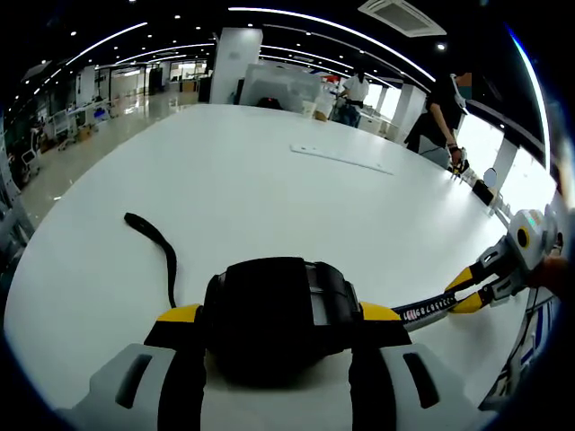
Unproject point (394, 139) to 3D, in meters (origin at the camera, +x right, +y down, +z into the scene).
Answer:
(3.347, -2.387, 4.632)

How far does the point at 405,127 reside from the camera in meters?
4.350

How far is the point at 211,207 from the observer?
22.6 cm

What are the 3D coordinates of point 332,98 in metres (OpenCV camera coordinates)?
(0.242, -0.592, 0.773)

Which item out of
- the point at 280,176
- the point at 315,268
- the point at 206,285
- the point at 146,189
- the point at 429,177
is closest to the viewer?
the point at 315,268

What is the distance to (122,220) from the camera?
175 millimetres

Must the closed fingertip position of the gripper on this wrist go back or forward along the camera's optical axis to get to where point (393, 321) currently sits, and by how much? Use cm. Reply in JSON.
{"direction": "back", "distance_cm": 3.8}

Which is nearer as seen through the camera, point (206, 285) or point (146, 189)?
point (206, 285)

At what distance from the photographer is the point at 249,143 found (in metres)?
0.416

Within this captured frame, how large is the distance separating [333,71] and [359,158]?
6543 millimetres

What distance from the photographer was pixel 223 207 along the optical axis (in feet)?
0.755

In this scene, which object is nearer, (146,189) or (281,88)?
(146,189)

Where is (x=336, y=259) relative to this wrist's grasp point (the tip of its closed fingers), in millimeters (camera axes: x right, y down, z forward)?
(55, -14, 87)

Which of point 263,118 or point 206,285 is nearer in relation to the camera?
point 206,285

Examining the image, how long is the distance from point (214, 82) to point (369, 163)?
4.924m

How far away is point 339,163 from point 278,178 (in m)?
0.195

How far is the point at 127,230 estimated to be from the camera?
166mm

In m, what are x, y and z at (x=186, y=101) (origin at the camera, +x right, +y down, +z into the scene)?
(-2.583, -3.137, 3.838)

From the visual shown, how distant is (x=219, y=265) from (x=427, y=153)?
1.522m

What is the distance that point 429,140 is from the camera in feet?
3.341

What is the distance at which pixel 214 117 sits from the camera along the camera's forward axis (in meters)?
0.585

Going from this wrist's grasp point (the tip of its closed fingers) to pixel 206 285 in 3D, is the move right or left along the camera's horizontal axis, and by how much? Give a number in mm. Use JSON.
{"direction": "left", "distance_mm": 72}

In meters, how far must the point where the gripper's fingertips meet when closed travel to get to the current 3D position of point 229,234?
0.112

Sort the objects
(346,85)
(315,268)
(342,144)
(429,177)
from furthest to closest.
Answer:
(346,85) > (429,177) > (342,144) > (315,268)

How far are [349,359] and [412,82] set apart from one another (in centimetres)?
672.7

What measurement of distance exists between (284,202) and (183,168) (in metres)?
0.185

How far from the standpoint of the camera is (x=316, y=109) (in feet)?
2.642
